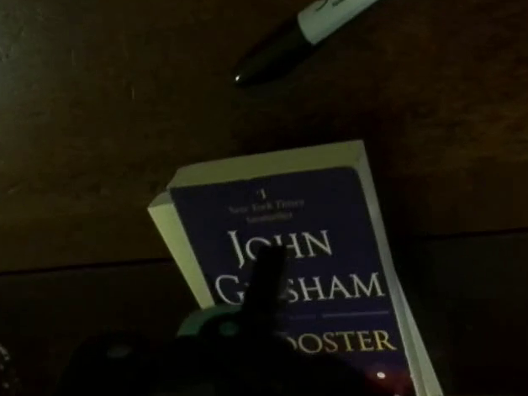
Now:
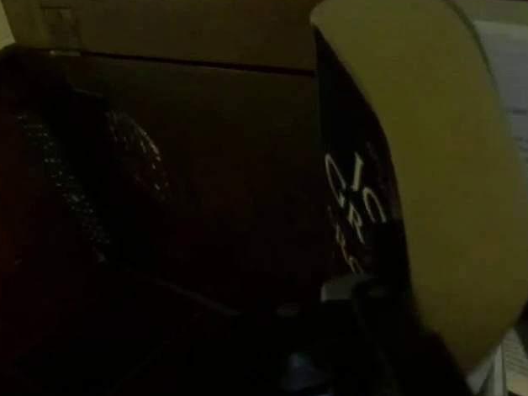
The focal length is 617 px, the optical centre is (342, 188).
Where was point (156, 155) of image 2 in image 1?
[5, 357]
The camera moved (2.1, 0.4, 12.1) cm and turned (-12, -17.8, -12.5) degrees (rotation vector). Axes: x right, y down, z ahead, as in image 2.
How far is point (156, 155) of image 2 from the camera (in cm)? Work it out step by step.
Same point in image 1: (5, 357)
Lens distortion: small
With the camera's turn undone = (5, 357) rotated by (12, 17.8, 12.5) degrees = (217, 166)
Shift in x = 217 − 156 = 61 px
Pixels from centre = 217 − 342 = -125 px
Depth = (focal length × move right − pixels from centre × move ahead) / shift = (617 × 2.1 − (-125) × 12.1) / 61 = (1295.7 − (-1512.5)) / 61 = 2808.2 / 61 = 46.0 cm
